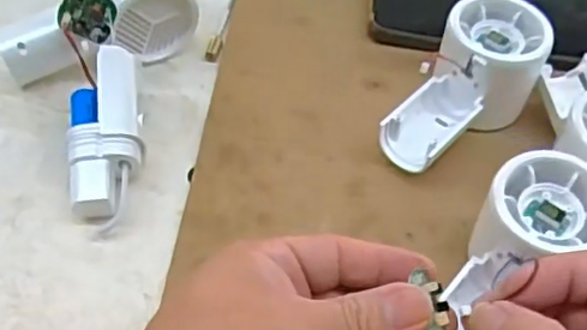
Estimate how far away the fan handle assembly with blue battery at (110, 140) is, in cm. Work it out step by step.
Endpoints: (105, 45), (105, 235)
Physical size ≈ 10.0 cm
Size in the image = 235 − 45 = 190 px
Focal length ≈ 730 px
Distance = focal length × physical size / size in the image = 730 × 10.0 / 190 = 38.4 cm
